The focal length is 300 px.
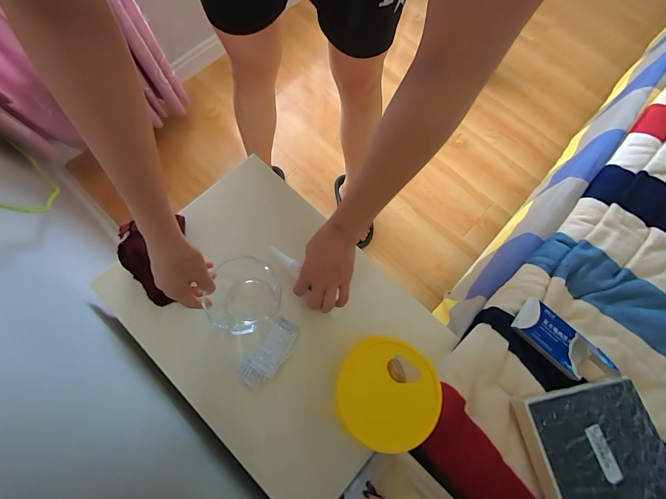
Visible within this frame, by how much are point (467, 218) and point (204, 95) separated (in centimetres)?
107.0

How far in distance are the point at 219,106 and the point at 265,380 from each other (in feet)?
3.517

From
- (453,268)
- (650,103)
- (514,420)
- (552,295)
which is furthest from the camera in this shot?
(453,268)

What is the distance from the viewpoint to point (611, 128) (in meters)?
0.682

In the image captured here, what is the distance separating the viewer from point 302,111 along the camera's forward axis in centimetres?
123.0

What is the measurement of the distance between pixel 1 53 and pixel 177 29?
1.403 ft

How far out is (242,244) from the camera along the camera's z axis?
0.522 meters

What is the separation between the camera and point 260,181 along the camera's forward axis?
1.855ft

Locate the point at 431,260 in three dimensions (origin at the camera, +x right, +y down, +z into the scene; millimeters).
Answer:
(338, 36, 1025)

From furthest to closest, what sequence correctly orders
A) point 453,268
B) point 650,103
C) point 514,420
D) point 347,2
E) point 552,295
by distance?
1. point 453,268
2. point 650,103
3. point 552,295
4. point 347,2
5. point 514,420

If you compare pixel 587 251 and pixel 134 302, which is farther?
pixel 587 251

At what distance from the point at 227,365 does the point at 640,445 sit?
583mm

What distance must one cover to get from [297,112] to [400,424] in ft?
3.929

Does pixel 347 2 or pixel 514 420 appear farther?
pixel 347 2

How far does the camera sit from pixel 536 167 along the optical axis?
1175 mm

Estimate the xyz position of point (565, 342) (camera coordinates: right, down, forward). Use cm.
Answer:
(35.1, 14.1, 45.3)

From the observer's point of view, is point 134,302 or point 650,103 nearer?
point 134,302

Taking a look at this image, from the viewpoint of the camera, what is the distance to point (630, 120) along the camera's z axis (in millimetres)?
675

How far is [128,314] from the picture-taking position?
46.0 centimetres

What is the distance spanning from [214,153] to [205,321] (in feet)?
2.800

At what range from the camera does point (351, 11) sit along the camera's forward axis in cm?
45.2

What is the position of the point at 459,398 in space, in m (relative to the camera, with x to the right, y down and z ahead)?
(0.164, 0.194, 0.389)

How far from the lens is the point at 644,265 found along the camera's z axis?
52.6 cm
